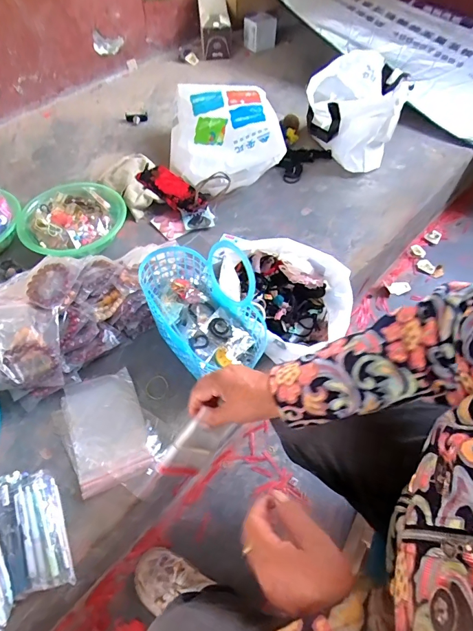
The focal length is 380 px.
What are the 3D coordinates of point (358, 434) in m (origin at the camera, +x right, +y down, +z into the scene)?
(0.153, 0.150, 0.481)

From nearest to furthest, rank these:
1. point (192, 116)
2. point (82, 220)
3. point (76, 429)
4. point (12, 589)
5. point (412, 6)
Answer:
1. point (12, 589)
2. point (76, 429)
3. point (82, 220)
4. point (192, 116)
5. point (412, 6)

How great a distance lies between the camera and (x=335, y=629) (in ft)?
0.90

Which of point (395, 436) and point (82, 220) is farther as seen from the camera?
point (82, 220)

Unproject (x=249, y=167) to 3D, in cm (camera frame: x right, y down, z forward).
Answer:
(3.4, -39.6, 102.3)

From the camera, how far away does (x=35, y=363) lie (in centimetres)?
68.0

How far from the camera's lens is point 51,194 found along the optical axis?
95.0cm

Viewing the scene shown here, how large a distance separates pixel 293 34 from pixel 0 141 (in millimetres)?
1179

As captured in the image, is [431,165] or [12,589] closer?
[12,589]

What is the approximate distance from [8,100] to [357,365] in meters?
1.43

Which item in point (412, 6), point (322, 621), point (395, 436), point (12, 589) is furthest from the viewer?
point (412, 6)

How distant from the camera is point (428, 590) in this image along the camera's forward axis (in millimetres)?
235

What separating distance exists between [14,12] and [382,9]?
1315 mm

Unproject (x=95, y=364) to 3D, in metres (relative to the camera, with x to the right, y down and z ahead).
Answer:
(-0.281, 0.098, 0.765)

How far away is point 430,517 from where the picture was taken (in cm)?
25.8

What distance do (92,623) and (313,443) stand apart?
0.55m

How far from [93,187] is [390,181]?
2.644ft

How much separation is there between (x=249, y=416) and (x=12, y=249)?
78.4 cm

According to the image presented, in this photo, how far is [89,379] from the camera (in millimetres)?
744

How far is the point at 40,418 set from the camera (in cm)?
68.9

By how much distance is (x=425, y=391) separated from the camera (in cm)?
39.0

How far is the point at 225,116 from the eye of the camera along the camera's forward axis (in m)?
1.05

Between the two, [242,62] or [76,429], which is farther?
[242,62]
